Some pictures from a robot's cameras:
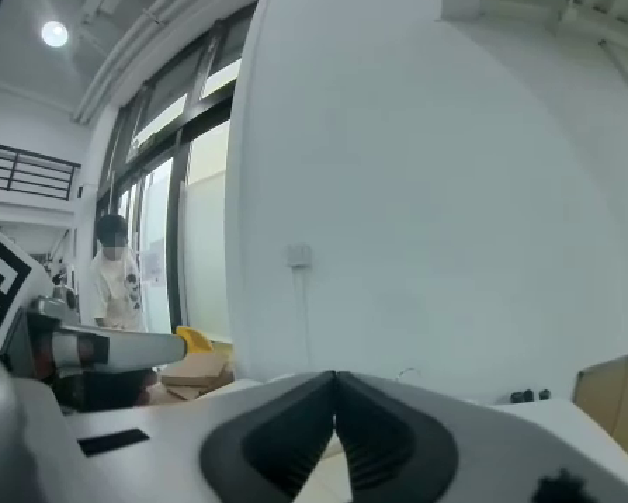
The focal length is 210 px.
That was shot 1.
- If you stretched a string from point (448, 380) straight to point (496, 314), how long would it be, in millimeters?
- About 281 mm.
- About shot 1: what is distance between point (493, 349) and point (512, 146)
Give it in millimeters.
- About 727 mm.
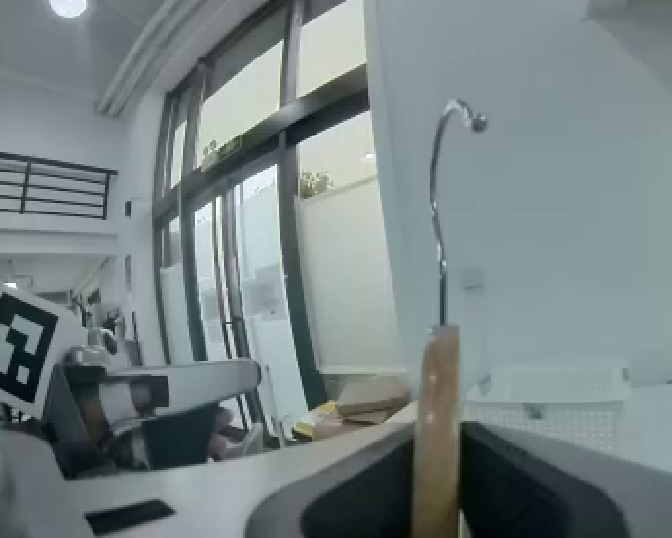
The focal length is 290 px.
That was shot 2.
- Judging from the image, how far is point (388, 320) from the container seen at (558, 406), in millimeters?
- About 1375 mm.
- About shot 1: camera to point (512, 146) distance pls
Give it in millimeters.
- About 534 mm.
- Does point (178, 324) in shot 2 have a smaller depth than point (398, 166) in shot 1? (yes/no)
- No.
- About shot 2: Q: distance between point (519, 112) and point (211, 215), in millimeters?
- About 2710 mm.
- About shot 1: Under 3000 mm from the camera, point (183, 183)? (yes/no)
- Yes.
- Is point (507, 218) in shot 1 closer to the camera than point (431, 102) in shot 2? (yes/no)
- Yes.
